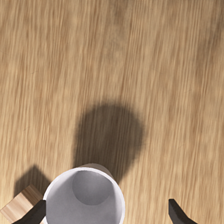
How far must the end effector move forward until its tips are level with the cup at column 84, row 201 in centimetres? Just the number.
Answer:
13.3
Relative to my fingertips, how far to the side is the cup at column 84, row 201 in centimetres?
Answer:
4.0 to the left
